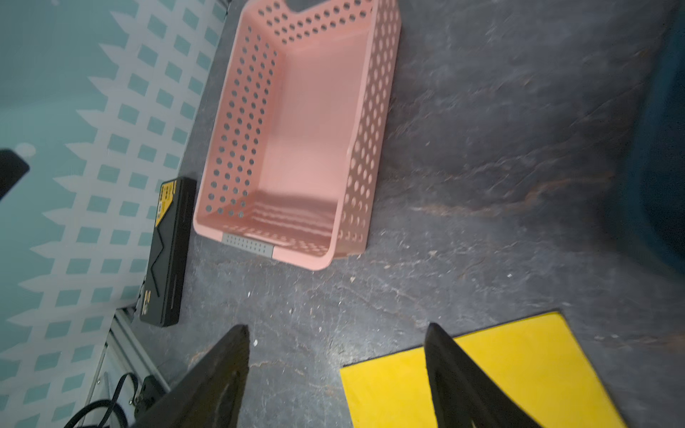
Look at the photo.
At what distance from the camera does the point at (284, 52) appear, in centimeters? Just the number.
38.2
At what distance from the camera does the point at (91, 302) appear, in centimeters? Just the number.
50.5
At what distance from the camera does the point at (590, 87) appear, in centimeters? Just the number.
19.2
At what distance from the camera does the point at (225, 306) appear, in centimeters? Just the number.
36.3
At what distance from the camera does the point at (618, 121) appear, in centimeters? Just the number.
18.0
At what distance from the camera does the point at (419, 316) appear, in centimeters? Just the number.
22.6
